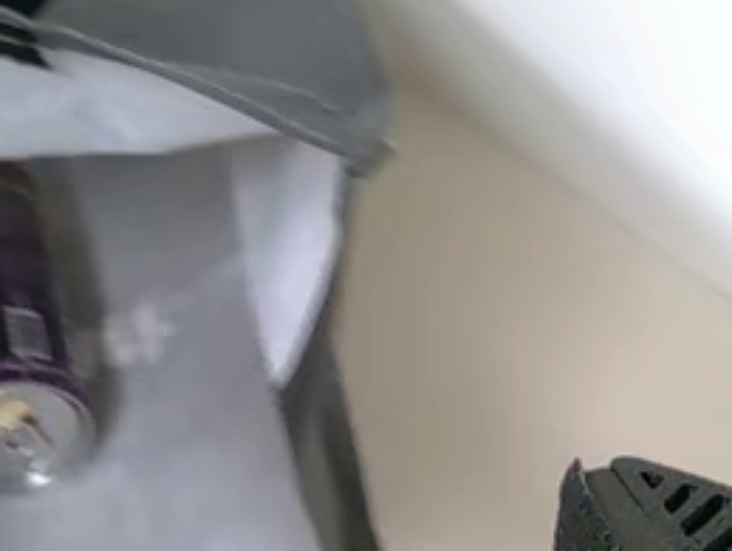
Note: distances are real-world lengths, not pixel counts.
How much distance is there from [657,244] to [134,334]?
0.246m

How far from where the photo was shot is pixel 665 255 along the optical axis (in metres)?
0.530

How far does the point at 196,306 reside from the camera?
44.7 centimetres

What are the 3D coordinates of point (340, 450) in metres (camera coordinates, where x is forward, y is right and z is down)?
(0.295, -0.007, 0.047)

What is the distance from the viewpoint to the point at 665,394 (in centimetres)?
48.4

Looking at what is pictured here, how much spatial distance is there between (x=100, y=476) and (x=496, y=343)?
0.620 ft

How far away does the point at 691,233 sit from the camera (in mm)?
511

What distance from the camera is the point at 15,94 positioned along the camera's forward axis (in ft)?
0.828

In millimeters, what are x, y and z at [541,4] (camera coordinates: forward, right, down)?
(500, 73, -113)

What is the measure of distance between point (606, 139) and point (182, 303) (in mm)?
205

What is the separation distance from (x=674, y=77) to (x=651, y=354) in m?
0.116

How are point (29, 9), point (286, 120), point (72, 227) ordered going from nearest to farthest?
point (286, 120) < point (29, 9) < point (72, 227)

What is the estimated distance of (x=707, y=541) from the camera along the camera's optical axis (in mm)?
98

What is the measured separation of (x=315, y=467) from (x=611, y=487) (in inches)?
7.39

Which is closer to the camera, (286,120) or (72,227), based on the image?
(286,120)

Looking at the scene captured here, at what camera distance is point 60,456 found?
394 millimetres

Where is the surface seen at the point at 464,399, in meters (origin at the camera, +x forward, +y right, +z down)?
(0.479, 0.042, 0.054)

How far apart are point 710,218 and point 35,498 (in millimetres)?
306

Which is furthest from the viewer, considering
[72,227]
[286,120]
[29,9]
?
[72,227]

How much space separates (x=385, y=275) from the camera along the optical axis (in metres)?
0.520

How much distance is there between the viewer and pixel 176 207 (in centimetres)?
49.2

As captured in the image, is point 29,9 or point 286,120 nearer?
point 286,120
